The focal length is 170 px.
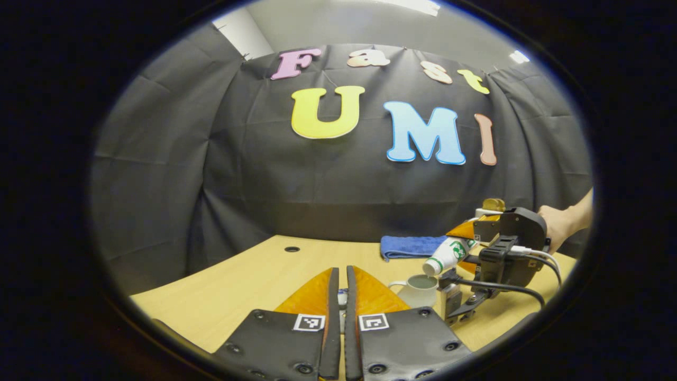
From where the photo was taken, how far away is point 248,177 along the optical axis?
2.225 feet

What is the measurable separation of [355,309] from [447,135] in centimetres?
83.6

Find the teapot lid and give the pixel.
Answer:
(342, 299)

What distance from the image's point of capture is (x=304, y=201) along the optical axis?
2.273ft

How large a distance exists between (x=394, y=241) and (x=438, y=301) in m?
0.39

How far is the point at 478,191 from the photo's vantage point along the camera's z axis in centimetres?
60.8

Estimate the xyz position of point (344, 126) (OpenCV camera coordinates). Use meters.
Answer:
(0.026, -0.330, 0.663)

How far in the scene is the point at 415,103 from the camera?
2.088 feet

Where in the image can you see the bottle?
[446,256]

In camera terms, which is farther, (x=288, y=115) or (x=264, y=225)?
(x=264, y=225)

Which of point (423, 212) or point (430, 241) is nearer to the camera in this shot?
point (430, 241)

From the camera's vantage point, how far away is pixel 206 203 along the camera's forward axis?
65.7 centimetres

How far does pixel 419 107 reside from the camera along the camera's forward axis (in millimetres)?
635

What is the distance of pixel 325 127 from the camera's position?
667 millimetres

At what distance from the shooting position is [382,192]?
2.175ft

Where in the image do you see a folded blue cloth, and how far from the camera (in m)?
(410, 246), 0.553 m

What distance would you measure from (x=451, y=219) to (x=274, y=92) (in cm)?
112.6

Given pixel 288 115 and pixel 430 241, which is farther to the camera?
pixel 288 115

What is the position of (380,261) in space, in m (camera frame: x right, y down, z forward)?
(0.139, 0.251, 0.508)

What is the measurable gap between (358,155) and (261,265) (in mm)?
576
